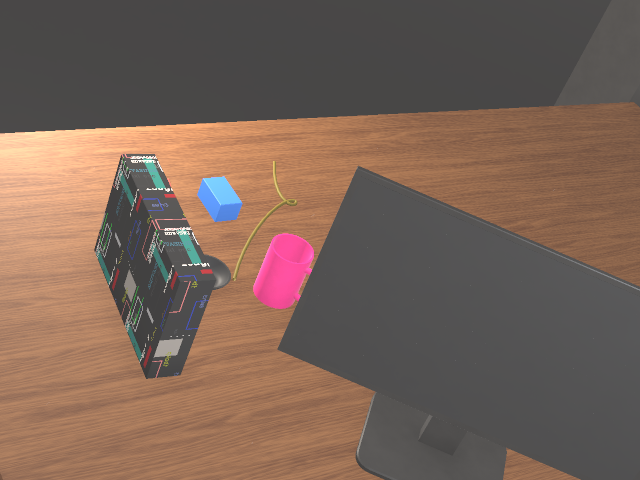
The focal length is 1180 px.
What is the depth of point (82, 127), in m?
3.357
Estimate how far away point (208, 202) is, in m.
1.998
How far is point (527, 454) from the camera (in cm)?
169.5
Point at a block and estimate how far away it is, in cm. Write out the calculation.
Location: (219, 199)
Endpoints: (206, 178), (233, 219)
Size in the image = sqrt((233 - 206)^2 + (219 - 178)^2) = 49 px
Real size ≈ 8.5 cm
Distance = focal length * real size / size in the image = 1180 * 8.5 / 49 = 204.7 cm
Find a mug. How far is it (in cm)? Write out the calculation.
Location: (283, 271)
Endpoints: (271, 306), (298, 237)
Size in the image = sqrt((298 - 271)^2 + (306 - 237)^2) = 74 px
Real size ≈ 11.7 cm
Distance = focal length * real size / size in the image = 1180 * 11.7 / 74 = 186.6 cm
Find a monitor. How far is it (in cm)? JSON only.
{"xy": [470, 342], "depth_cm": 160.6}
